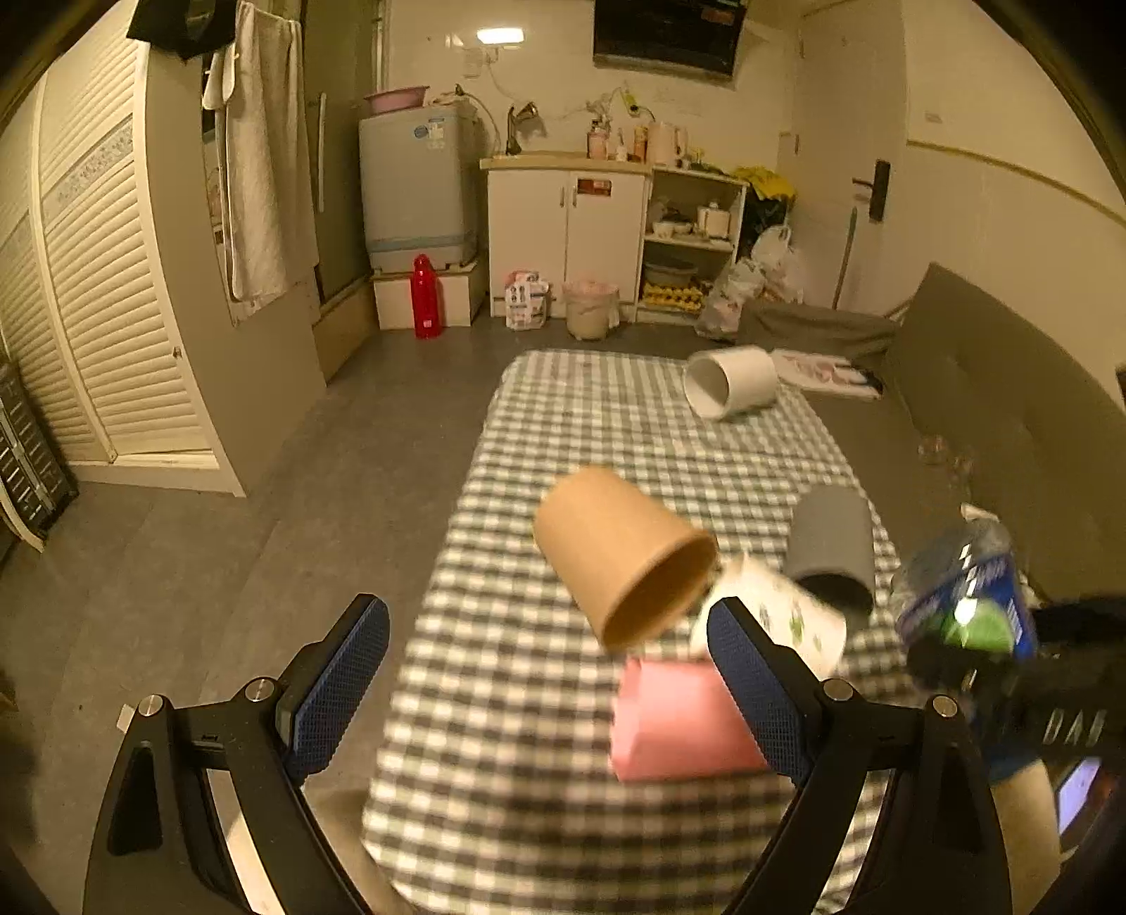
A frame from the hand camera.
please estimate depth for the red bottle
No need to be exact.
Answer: approximately 1735 millimeters
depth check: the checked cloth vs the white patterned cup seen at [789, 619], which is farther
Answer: the checked cloth
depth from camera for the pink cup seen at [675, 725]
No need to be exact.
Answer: approximately 162 millimeters
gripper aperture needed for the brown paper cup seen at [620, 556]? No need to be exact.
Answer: approximately 75 millimeters
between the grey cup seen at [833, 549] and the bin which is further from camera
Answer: the bin
